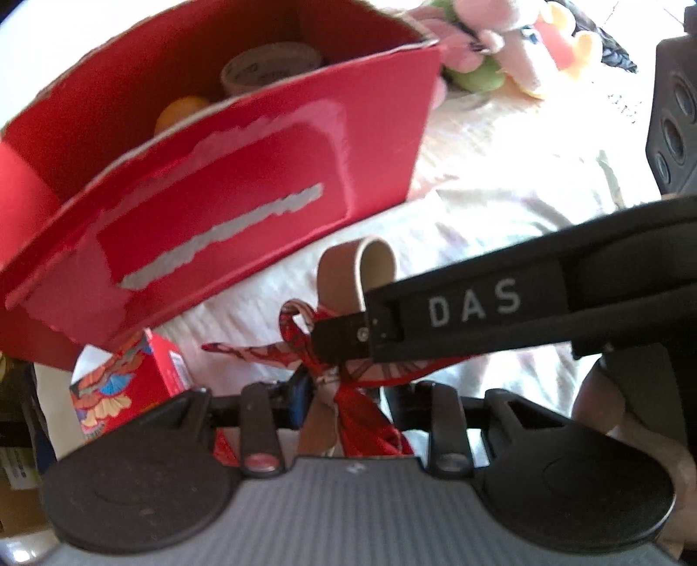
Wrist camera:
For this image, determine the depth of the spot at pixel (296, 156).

approx. 165 mm

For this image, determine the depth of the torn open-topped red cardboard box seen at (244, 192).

approx. 167 mm

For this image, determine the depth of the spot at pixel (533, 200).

approx. 285 mm

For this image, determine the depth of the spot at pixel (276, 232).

approx. 220 mm

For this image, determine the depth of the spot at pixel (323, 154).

approx. 174 mm

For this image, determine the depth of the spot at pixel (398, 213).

approx. 274 mm

